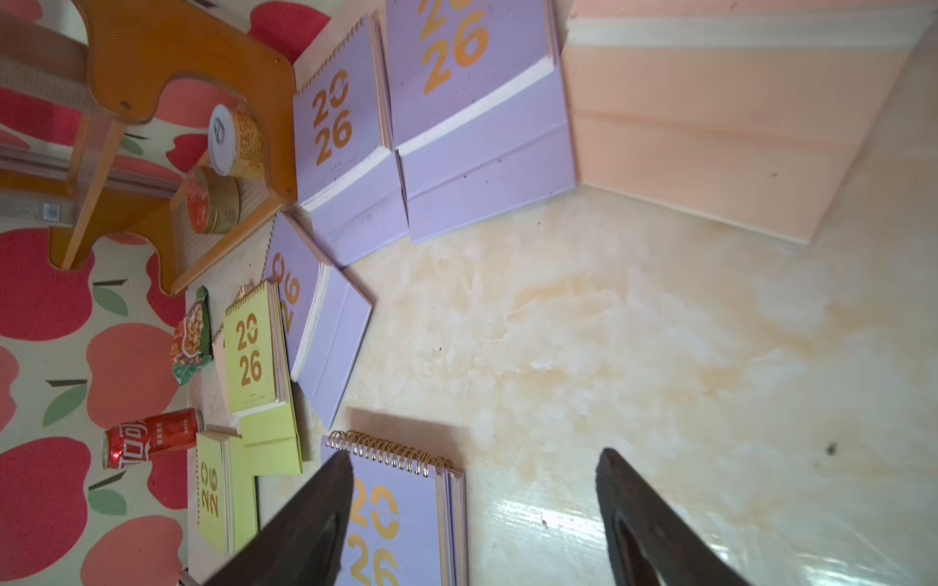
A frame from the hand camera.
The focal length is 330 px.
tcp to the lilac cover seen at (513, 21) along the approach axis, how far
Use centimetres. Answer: About 21.4 cm.
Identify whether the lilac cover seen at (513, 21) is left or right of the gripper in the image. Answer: Right.
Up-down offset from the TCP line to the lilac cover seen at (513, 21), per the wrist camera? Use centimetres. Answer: Up 13.8 cm.
